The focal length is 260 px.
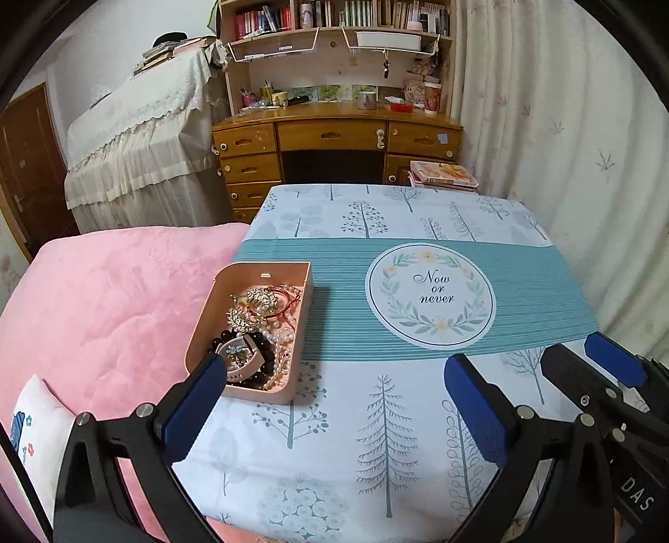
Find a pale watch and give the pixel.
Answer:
(244,355)

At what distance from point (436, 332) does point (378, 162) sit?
1.037 m

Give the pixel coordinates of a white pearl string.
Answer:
[284, 338]

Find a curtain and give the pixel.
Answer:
(566, 145)

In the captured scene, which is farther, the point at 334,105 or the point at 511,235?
the point at 334,105

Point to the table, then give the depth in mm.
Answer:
(376,217), 503 mm

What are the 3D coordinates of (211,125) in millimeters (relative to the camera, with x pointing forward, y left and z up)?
(1115, 651, 789)

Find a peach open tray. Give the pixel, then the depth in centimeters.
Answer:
[306,288], 32.6 centimeters

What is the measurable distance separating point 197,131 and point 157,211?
0.545 m

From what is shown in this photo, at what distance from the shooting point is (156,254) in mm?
654

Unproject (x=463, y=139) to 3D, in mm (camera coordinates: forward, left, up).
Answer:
(982, -599, 621)

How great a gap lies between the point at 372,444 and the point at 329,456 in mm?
45

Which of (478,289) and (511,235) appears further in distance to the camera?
(511,235)

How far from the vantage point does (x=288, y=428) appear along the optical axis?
0.236 metres

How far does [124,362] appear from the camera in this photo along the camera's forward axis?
16.10 inches

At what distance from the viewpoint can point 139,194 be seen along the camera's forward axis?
3.880ft

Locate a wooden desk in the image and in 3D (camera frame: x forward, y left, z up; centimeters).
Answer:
(334,141), at (107.6, -0.2, 59.4)

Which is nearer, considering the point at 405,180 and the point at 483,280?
the point at 483,280

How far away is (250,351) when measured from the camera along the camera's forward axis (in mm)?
297

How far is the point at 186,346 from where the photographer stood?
459 millimetres

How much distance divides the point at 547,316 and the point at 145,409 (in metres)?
0.482

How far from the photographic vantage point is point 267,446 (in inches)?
8.71

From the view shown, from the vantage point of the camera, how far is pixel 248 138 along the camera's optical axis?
3.542 feet
